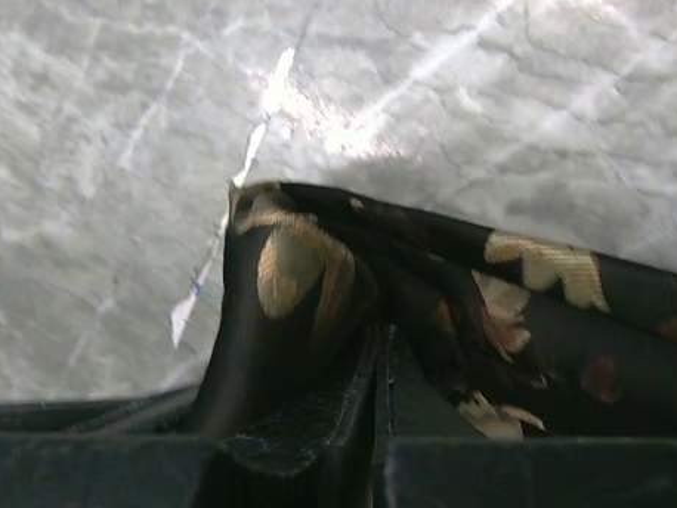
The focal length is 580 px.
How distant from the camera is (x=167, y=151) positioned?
189mm

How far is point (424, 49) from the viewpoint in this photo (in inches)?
5.59

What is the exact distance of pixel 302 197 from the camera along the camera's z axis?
0.531ft

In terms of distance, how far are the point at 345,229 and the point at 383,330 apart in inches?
1.21

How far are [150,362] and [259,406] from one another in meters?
0.13

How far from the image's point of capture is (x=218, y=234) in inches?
7.33

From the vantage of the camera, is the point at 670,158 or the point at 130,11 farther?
the point at 130,11

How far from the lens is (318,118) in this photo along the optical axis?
16.1 cm

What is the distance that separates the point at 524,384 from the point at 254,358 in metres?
0.08

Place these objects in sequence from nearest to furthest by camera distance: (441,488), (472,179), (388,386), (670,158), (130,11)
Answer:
(441,488) < (388,386) < (670,158) < (472,179) < (130,11)

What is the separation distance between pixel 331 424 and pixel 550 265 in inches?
2.90

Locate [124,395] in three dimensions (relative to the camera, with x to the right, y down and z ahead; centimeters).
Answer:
(-8.1, 5.4, 22.8)

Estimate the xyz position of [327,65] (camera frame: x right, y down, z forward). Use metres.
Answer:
(-0.003, -0.050, 0.155)

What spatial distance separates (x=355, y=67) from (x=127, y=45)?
7.8 cm

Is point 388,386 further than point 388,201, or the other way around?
point 388,201

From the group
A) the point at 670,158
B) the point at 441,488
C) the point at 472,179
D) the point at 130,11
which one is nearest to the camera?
the point at 441,488

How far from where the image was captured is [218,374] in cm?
9.7

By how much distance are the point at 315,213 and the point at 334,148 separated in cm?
1.8

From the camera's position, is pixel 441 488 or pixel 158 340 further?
pixel 158 340

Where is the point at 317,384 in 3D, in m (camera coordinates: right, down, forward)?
(-0.004, 0.023, 0.104)

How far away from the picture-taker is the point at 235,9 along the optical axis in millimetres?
165

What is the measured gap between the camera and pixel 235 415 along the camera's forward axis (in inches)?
3.77

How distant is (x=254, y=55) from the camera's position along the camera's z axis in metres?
0.17
